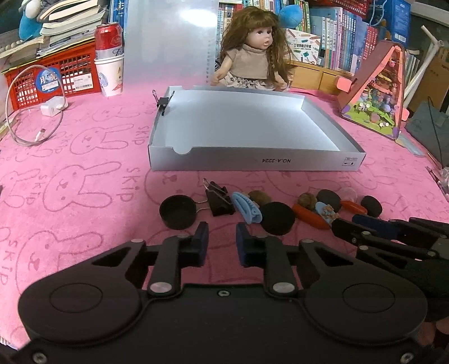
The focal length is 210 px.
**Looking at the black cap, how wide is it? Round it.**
~3 centimeters.

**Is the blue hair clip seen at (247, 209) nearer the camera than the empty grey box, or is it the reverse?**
The blue hair clip.

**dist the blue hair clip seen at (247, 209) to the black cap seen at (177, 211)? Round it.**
~6 centimeters.

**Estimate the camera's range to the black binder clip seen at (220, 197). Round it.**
~20 centimeters.

